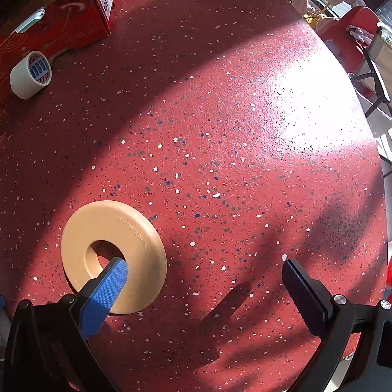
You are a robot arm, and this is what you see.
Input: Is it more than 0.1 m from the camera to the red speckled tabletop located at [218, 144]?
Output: yes
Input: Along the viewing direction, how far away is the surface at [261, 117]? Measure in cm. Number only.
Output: 13.1
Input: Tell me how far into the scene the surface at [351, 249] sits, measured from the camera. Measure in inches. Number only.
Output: 4.9
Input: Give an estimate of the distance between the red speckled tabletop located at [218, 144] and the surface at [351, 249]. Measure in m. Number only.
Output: 0.157
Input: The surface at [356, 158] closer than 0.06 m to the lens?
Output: no
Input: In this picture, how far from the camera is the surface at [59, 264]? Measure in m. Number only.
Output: 0.125
